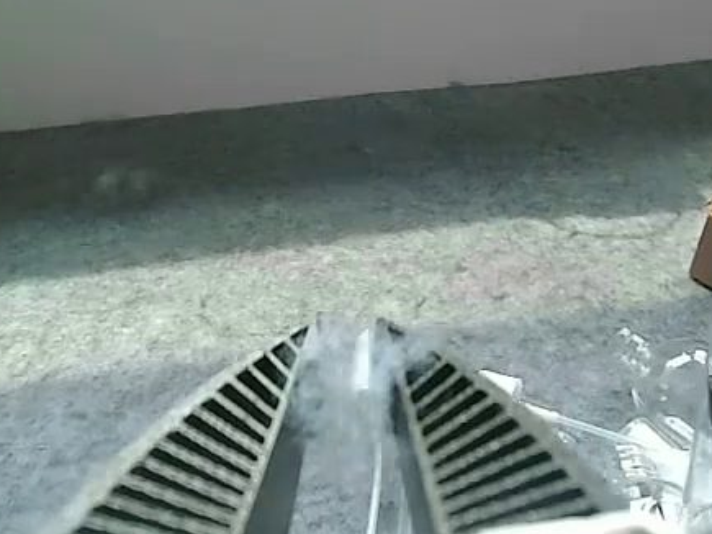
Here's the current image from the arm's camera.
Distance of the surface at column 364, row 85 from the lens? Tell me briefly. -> Somewhere near 51.8 centimetres.
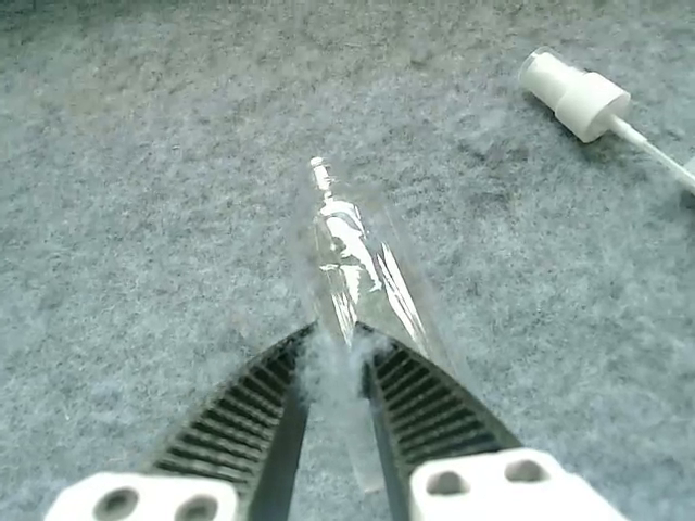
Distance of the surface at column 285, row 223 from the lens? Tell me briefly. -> Somewhere near 20.2 centimetres.
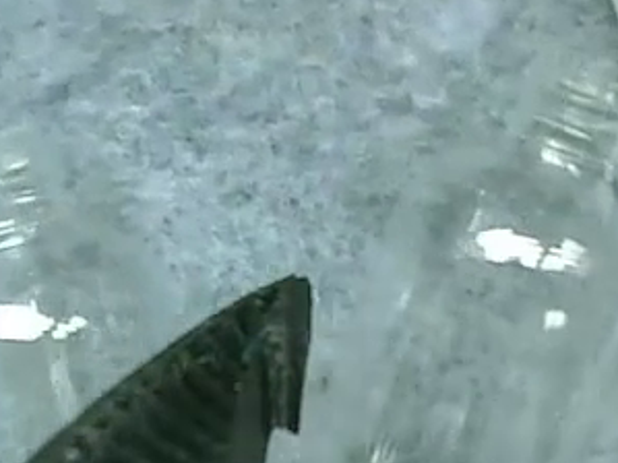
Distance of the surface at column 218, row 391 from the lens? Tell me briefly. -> Somewhere near 10.6 centimetres.
